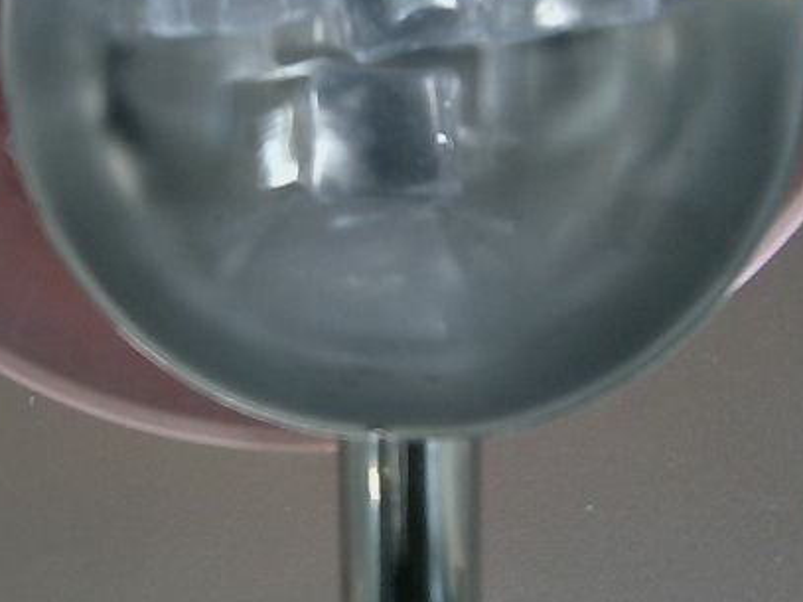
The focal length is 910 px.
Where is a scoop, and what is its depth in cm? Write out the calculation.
Pixel: (401, 326)
Opposite edges: (38, 207), (776, 207)
Apparent size = 776 - 38 = 738 px
Real size ≈ 10.1 cm
Depth = focal length * real size / apparent size = 910 * 10.1 / 738 = 12.5 cm
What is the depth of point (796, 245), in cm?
23.2
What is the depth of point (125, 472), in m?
0.237
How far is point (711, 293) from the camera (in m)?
0.123
